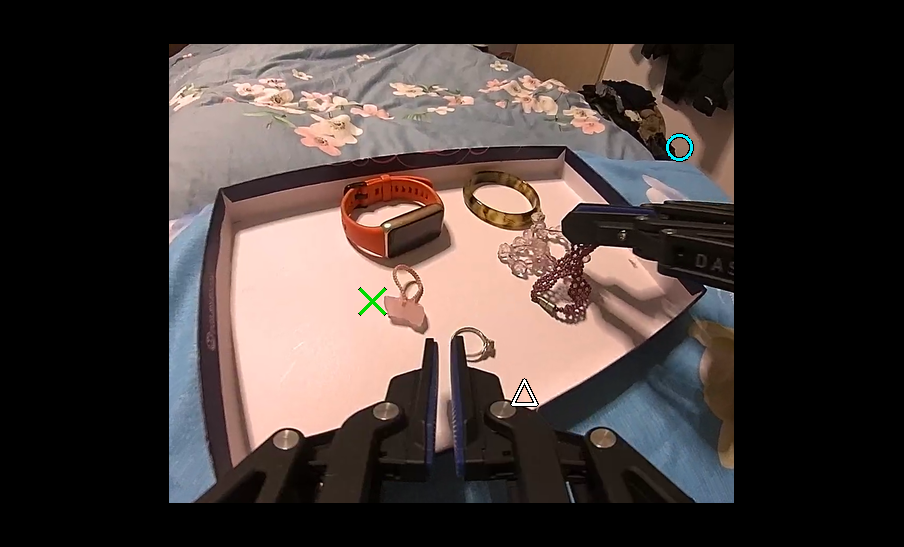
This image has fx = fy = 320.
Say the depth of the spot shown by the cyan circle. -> 127.1 cm
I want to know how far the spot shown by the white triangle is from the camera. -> 15.2 cm
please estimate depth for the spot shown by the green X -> 17.2 cm
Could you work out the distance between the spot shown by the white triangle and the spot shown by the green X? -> 9.3 cm
